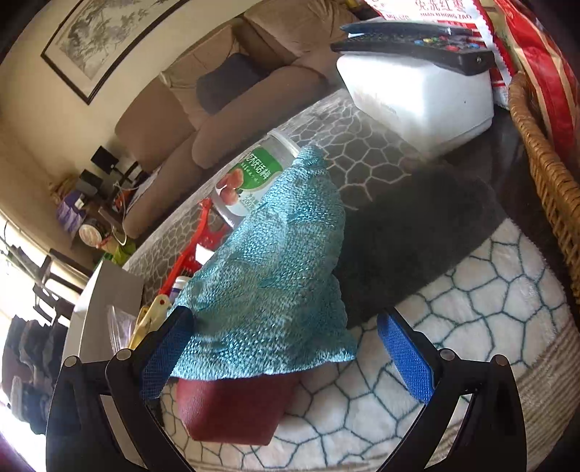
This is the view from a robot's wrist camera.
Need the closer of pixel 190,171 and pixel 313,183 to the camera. Pixel 313,183
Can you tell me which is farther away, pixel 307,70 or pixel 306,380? Pixel 307,70
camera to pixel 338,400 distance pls Around 12 cm
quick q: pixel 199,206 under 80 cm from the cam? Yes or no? Yes
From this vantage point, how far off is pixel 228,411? Around 11 cm
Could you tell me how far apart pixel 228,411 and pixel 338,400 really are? Around 7 cm
